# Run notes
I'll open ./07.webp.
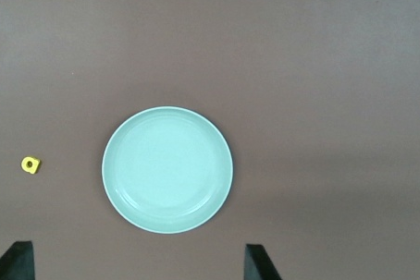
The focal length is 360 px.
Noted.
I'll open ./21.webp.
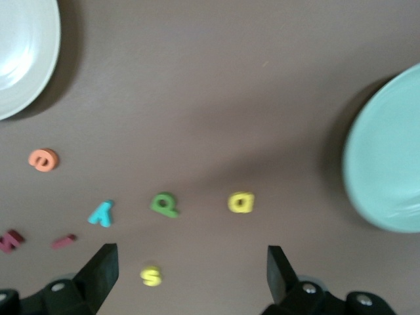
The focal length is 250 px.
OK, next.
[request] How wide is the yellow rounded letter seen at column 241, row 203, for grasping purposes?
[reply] about 3.1 cm
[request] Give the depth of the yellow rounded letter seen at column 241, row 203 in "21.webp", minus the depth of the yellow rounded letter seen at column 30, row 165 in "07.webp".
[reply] -26.3 cm
